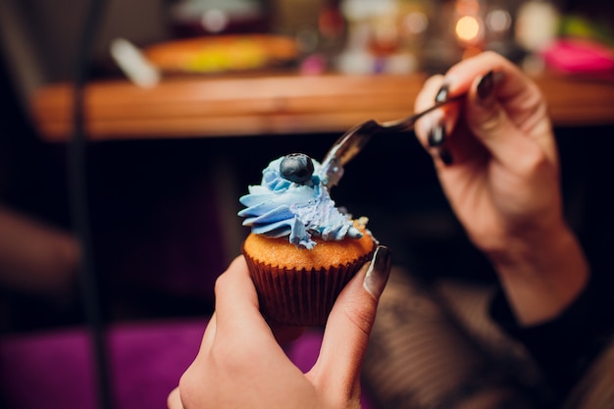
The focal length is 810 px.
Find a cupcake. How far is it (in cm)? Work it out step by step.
Position in the image: (299, 242)
Edges: (291, 154), (309, 325)
Span in the image = √((309 − 291)² + (325 − 154)²) = 172 px
Real span ≈ 7.4 cm
Distance = focal length × real span / span in the image = 810 × 7.4 / 172 = 34.8 cm
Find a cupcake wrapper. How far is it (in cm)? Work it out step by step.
Position in the image: (300, 290)
Edges: (258, 296), (370, 259)
Span in the image = √((370 − 258)² + (296 − 259)²) = 118 px
Real span ≈ 5.1 cm
Distance = focal length × real span / span in the image = 810 × 5.1 / 118 = 35.0 cm
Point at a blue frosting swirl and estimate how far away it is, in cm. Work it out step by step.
Position in the image: (294, 209)
Edges: (241, 196), (361, 233)
Span in the image = √((361 − 241)² + (233 − 196)²) = 126 px
Real span ≈ 5.4 cm
Distance = focal length × real span / span in the image = 810 × 5.4 / 126 = 34.7 cm
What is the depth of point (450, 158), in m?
0.47
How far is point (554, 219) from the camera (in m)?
0.46
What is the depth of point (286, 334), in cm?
37.1
